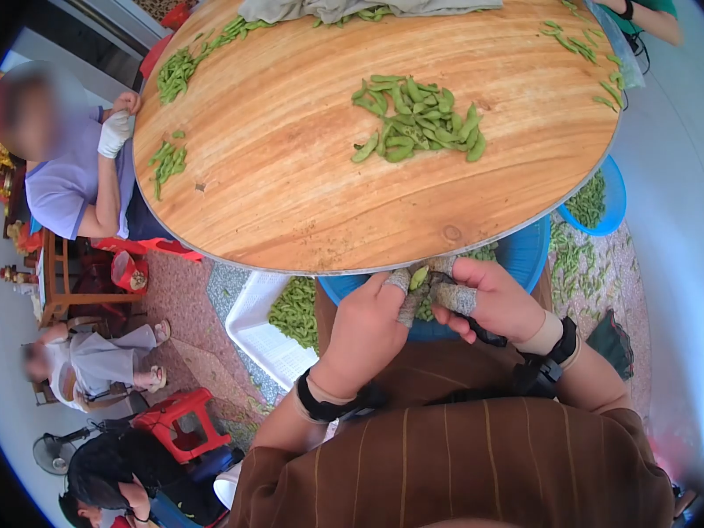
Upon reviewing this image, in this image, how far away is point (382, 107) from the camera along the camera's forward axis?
29.5 centimetres

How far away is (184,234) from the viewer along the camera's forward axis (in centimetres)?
37.1

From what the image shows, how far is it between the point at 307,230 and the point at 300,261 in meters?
0.037

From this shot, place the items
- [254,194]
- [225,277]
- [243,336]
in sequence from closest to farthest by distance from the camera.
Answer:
[254,194] < [243,336] < [225,277]

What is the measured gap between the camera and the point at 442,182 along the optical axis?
28.1 cm

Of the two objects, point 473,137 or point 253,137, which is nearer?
point 473,137

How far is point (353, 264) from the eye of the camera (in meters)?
0.302

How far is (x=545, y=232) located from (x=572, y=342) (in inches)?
9.32

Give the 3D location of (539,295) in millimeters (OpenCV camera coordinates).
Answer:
(354, 62, 423)

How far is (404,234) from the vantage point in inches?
11.43

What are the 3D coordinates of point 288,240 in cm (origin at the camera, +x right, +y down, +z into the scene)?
(-7.7, -2.8, 32.3)

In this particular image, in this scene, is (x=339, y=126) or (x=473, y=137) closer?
(x=473, y=137)

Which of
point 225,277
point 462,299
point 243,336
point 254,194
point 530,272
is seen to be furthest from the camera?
point 225,277

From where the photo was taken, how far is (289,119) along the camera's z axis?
33.3 centimetres

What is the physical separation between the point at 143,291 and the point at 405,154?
1.850m

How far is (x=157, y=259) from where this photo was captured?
138.2 cm

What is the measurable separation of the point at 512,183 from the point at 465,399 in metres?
0.252

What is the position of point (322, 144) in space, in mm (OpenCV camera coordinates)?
(-39, -152, 320)

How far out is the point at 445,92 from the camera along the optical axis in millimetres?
276

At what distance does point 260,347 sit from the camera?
2.891 feet

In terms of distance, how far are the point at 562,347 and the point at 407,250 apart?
19.9 cm

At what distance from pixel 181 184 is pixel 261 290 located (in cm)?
58.7

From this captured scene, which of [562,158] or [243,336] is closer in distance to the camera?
[562,158]
